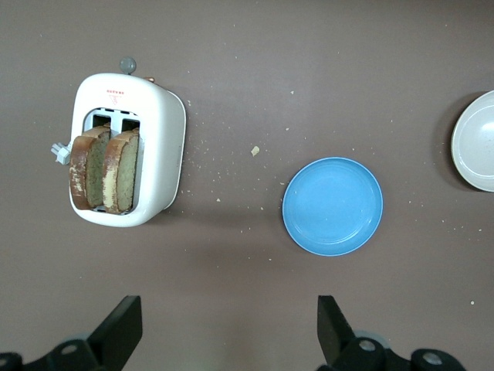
**Scanning the gripper right-to-left across the camera view, does it line up with the toaster after or before crossing where it is now?**
after

**Which answer, right or left, is the mistaken side of the gripper where the toaster sits in the camera view?**
right

